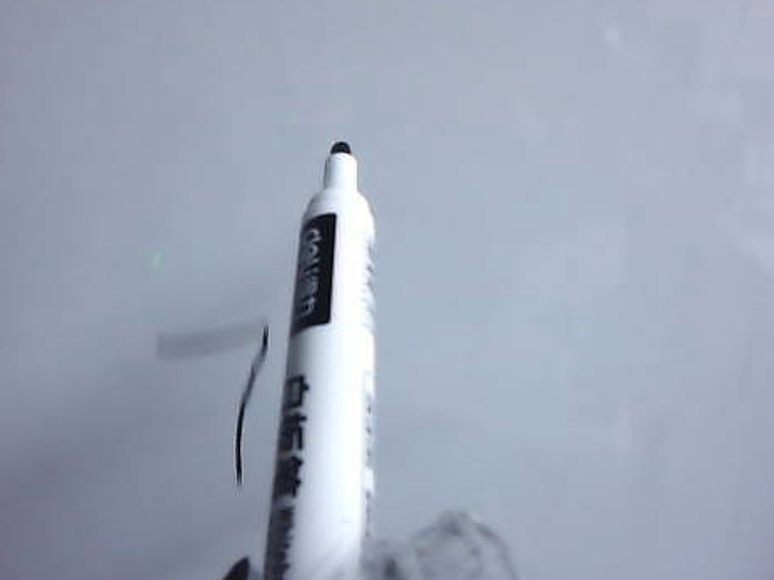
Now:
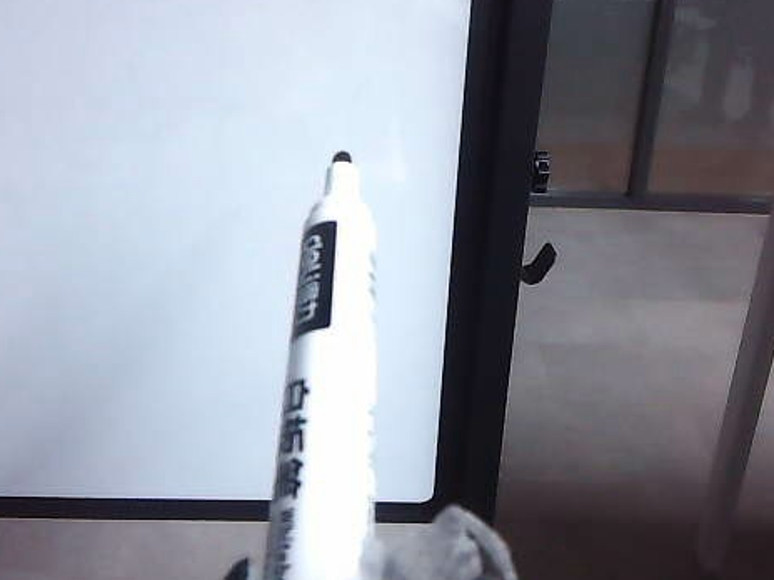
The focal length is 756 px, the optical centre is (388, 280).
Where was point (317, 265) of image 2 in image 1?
moved
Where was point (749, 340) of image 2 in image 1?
out of view
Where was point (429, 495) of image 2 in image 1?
out of view
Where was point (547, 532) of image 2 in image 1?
out of view
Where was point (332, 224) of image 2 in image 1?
moved
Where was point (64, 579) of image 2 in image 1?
out of view
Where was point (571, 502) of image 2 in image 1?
out of view
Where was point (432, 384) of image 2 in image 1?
out of view
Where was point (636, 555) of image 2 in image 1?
out of view
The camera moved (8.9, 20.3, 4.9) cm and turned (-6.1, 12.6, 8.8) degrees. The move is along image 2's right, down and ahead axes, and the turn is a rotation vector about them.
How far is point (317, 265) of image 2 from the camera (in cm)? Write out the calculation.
Same point in image 1: it moved, so can't triangulate
Depth ~ 13.0 cm
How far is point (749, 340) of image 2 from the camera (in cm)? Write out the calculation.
Same point in image 1: out of view, so can't triangulate
Depth ~ 120.6 cm
